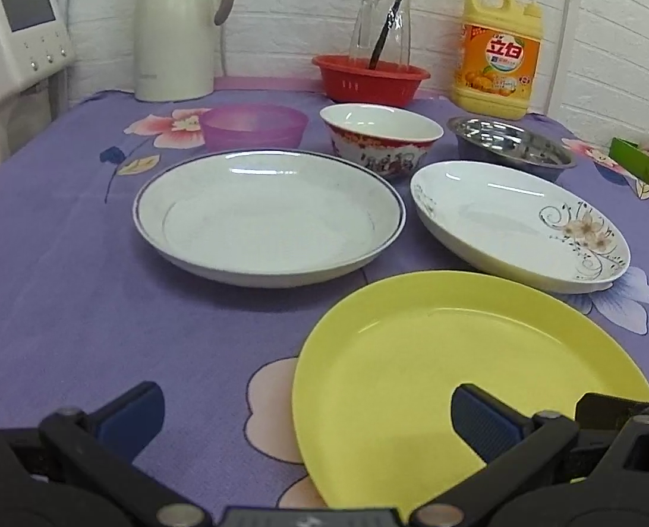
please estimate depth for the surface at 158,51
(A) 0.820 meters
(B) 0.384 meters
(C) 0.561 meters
(C) 0.561 meters
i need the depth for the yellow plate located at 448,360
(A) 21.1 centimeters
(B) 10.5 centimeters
(A) 21.1 centimeters
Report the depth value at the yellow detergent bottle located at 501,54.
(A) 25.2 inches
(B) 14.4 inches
(A) 25.2 inches
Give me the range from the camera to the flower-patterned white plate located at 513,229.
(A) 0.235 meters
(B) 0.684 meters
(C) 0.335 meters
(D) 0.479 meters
(C) 0.335 meters
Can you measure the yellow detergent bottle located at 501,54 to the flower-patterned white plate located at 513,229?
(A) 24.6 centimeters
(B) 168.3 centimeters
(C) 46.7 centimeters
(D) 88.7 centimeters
(C) 46.7 centimeters
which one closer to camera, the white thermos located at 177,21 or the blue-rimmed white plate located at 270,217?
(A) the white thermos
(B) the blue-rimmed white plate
(B) the blue-rimmed white plate
